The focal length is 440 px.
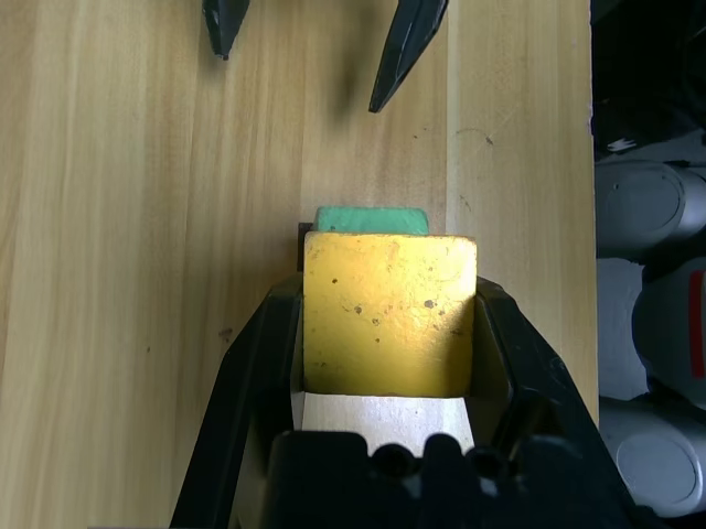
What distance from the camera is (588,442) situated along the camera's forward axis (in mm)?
68

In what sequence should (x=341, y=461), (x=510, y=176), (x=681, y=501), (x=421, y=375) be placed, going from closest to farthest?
(x=341, y=461) → (x=421, y=375) → (x=510, y=176) → (x=681, y=501)

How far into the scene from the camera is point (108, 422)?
209mm

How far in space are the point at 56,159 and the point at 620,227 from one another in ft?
1.438

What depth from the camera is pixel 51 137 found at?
0.217m

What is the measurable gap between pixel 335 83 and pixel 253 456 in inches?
8.48

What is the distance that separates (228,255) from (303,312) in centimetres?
13.3

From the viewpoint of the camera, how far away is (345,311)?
0.335 feet

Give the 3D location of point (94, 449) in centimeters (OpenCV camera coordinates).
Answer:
(-12.4, 8.7, 20.7)

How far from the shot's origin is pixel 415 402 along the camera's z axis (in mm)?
229

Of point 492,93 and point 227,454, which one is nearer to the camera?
point 227,454

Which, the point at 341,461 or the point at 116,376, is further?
the point at 116,376

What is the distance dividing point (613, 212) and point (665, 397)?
18.0 centimetres

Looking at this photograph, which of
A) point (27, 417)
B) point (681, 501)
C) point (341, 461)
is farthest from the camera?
point (681, 501)

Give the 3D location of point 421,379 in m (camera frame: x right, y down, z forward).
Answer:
(0.016, 0.027, 0.103)

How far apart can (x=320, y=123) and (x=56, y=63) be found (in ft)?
0.450

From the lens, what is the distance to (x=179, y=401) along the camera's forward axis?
8.44 inches

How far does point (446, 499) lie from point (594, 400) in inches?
8.92

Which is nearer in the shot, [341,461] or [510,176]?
[341,461]

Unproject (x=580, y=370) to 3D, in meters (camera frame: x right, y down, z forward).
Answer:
(0.128, 0.058, 0.243)

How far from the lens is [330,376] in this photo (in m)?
0.103

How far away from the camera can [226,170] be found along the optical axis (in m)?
0.228

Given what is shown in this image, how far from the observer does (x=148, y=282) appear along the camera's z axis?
218mm
